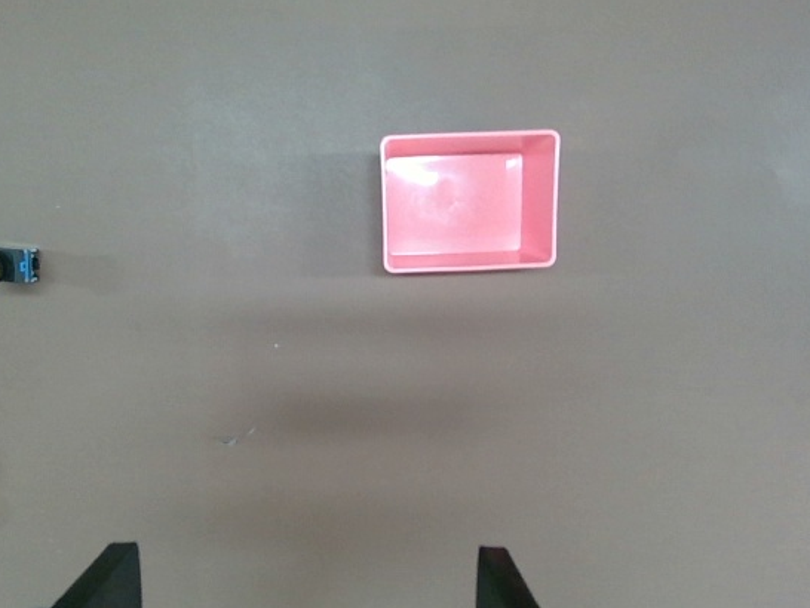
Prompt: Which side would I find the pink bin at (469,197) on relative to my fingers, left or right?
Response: right

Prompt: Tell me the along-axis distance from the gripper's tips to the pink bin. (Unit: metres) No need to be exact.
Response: 0.39

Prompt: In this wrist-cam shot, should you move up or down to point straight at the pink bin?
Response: up

